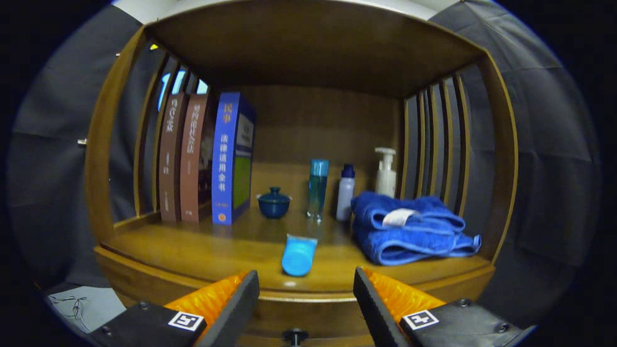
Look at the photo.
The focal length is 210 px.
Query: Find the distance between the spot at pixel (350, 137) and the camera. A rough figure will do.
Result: 50 cm
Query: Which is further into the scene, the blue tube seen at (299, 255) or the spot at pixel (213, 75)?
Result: The spot at pixel (213, 75)
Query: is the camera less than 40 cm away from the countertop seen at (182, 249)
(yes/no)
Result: Yes
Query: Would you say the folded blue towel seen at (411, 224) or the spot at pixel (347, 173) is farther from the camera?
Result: The spot at pixel (347, 173)
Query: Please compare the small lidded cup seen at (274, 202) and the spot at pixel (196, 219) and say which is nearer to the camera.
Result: The spot at pixel (196, 219)
